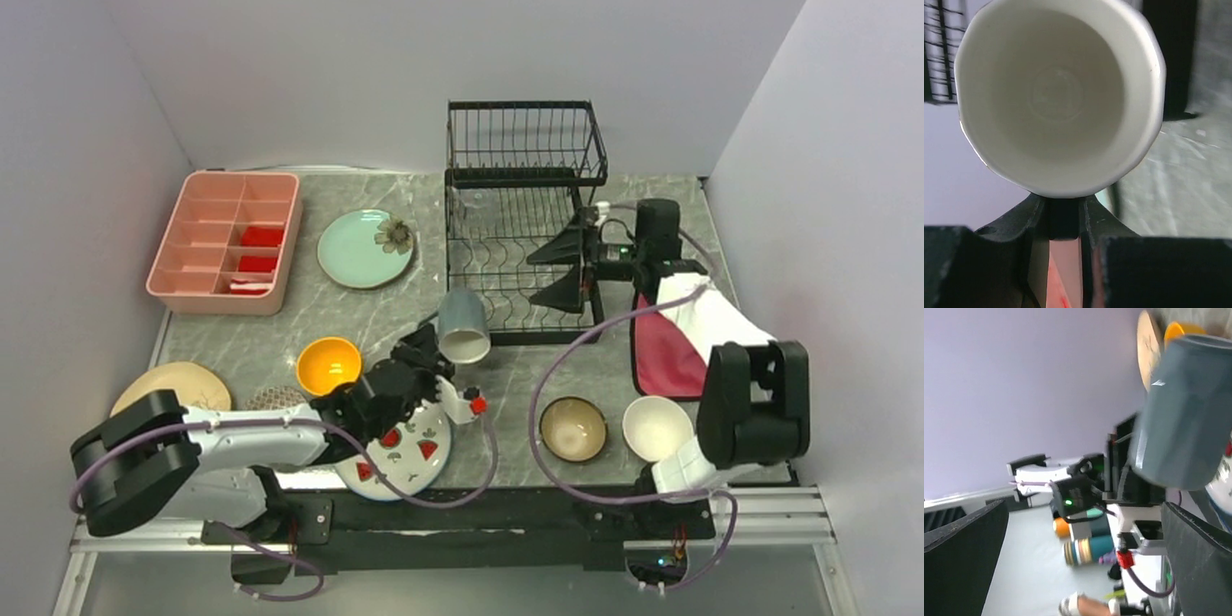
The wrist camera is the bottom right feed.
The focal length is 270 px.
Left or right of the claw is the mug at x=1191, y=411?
I'd say right.
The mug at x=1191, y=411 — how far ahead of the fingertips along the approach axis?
Around 7.8cm forward.
